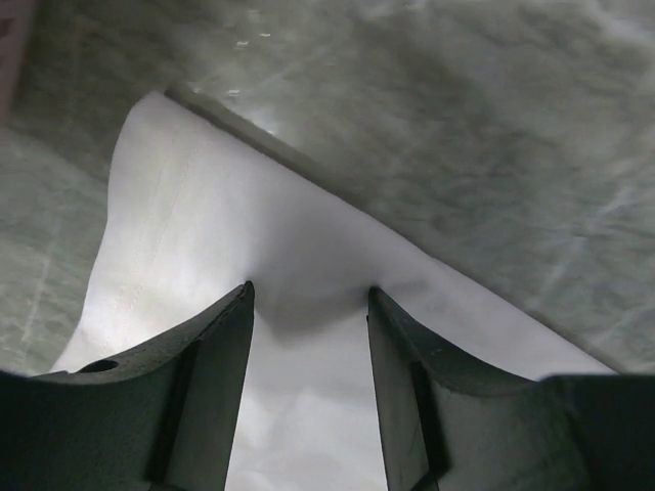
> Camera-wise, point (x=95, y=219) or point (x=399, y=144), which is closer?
Point (x=399, y=144)
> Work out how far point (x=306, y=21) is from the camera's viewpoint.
10.9cm
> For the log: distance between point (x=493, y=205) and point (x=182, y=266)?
11.5cm
